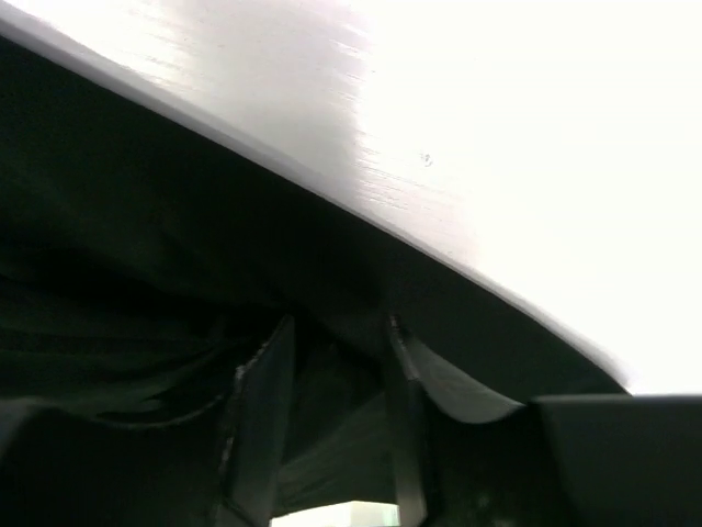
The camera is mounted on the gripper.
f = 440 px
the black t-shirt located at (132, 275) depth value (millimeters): 134
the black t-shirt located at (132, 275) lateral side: left
